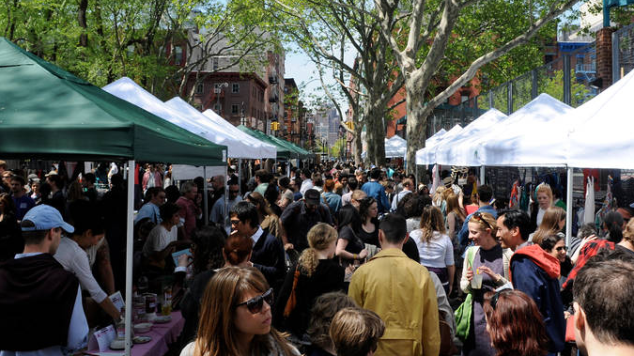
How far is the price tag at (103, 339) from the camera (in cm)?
467.6
